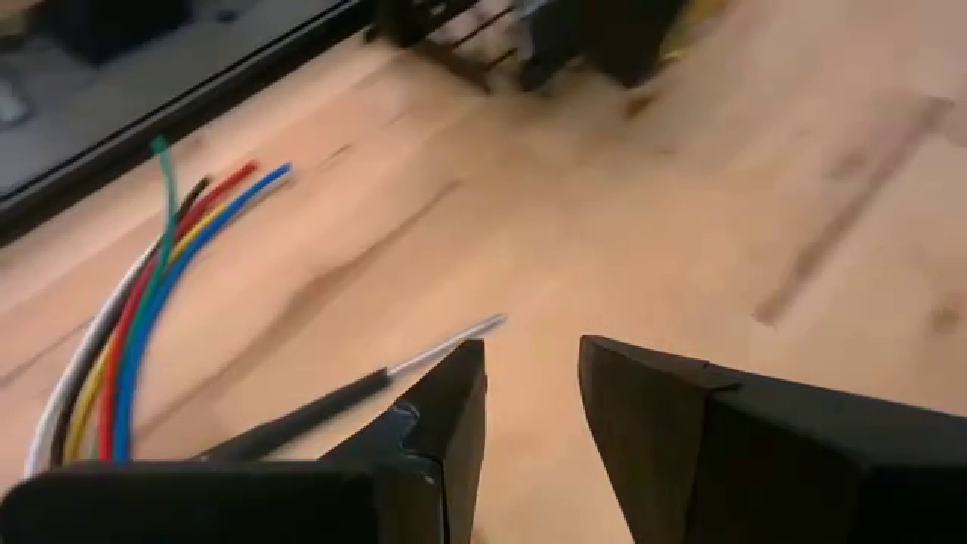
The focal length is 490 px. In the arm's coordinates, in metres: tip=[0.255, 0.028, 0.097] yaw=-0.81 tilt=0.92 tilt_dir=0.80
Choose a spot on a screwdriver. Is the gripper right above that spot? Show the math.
Screwdriver: at (263, 438)
Spot straight below the gripper: (527, 466)
Gap right in the image ≈ -0.117 m
Gap up in the image ≈ 0.013 m
Image right, in the arm's axes = (cos(yaw), sin(yaw)) = (cos(-0.81), sin(-0.81)) = (0.689, -0.724)
Image up, in the arm's axes = (-sin(yaw), cos(yaw)) = (0.724, 0.689)
Move = gap right · image right + gap up · image up = -0.117 · (0.689, -0.724) + 0.013 · (0.724, 0.689) = (-0.071, 0.094) m
New position = tip + move = (0.255, 0.028) + (-0.071, 0.094) = (0.184, 0.122) m
Length of the move = √((-0.071)² + 0.094²) = 0.118 m
Lined up (within 0.02 m)? 0.118 ≥ 0.02, so no
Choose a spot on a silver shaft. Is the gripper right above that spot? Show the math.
Silver shaft: at (494, 319)
Spot straight below the gripper: (527, 466)
Gap right in the image ≈ -0.014 m
Gap up in the image ≈ 0.068 m
Image right, in the arm's axes = (cos(yaw), sin(yaw)) = (cos(-0.81), sin(-0.81)) = (0.689, -0.724)
Image up, in the arm's axes = (-sin(yaw), cos(yaw)) = (0.724, 0.689)
Move = gap right · image right + gap up · image up = -0.014 · (0.689, -0.724) + 0.068 · (0.724, 0.689) = (0.040, 0.057) m
New position = tip + move = (0.255, 0.028) + (0.040, 0.057) = (0.295, 0.085) m
Length of the move = √(0.040² + 0.057²) = 0.070 m
Lined up (within 0.02 m)? 0.070 ≥ 0.02, so no
